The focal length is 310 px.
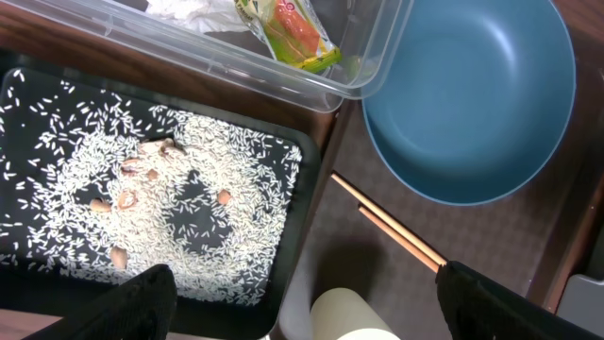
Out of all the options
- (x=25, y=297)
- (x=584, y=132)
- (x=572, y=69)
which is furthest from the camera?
(x=584, y=132)

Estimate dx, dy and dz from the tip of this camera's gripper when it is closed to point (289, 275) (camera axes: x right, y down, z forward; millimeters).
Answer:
(-13, 68, 201)

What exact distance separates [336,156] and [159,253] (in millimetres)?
186

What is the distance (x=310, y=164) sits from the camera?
290 mm

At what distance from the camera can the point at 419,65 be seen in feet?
0.973

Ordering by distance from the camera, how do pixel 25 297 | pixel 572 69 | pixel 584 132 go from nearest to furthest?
pixel 25 297, pixel 572 69, pixel 584 132

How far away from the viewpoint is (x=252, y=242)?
29.2cm

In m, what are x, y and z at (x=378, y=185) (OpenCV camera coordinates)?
(0.075, 0.015, 0.306)

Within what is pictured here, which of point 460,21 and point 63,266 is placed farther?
point 460,21

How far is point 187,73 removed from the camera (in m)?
0.266

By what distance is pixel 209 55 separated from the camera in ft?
0.852

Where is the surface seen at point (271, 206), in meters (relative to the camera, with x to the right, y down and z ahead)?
(-0.031, 0.034, 0.291)

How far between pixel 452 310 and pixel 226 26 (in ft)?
0.813

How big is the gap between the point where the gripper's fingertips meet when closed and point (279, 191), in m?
0.197

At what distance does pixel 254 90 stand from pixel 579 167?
0.371 metres

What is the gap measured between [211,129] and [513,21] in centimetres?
29.4

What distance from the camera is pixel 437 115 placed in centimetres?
30.7

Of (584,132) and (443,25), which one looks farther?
(584,132)

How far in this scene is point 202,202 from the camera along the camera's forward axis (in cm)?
27.9

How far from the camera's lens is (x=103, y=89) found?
0.835 ft

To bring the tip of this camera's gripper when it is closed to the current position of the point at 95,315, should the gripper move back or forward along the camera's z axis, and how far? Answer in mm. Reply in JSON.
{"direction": "back", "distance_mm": 30}

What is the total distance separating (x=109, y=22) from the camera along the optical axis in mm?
244

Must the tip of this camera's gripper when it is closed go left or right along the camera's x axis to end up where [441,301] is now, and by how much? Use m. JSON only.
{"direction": "right", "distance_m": 0.042}

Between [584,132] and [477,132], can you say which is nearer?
[477,132]

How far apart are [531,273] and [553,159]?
133 millimetres

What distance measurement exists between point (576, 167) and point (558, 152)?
31 mm

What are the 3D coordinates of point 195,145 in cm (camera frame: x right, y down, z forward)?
(-9.6, -2.2, 27.2)
